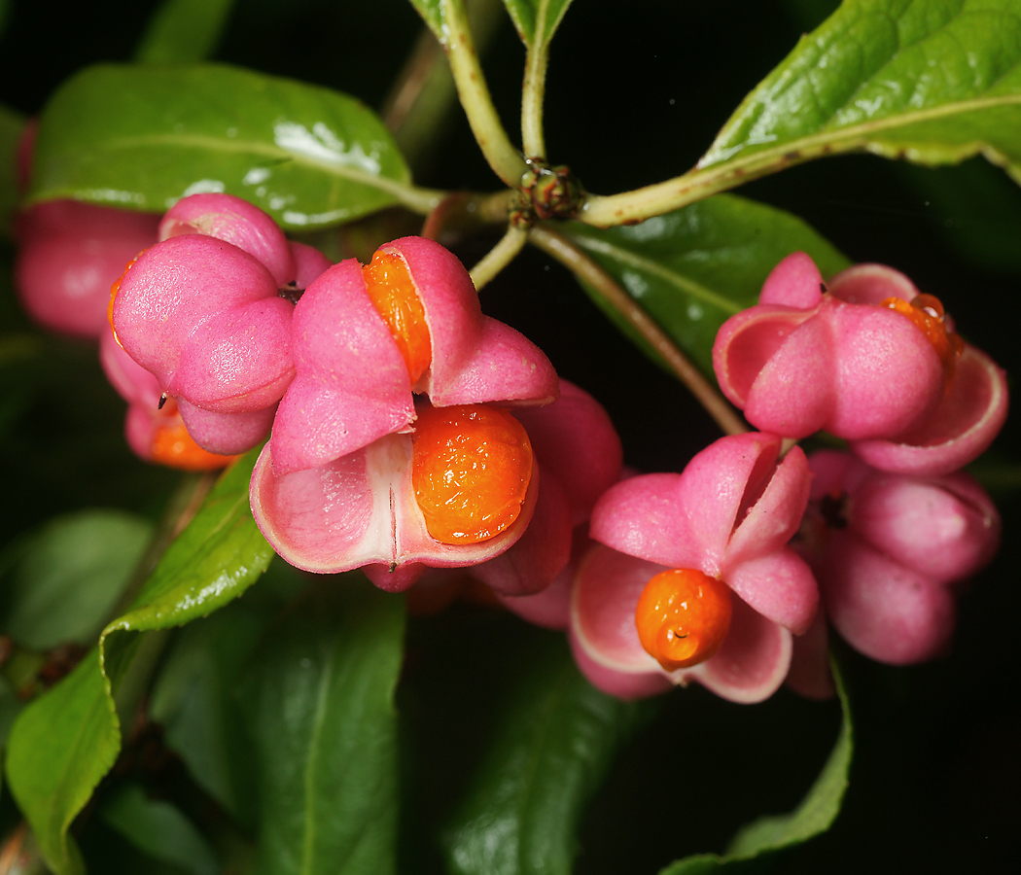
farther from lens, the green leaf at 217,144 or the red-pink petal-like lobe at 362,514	the green leaf
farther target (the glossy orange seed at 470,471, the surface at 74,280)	the surface at 74,280
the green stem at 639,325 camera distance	0.076 m
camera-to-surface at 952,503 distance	0.074 m
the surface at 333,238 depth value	0.091 m
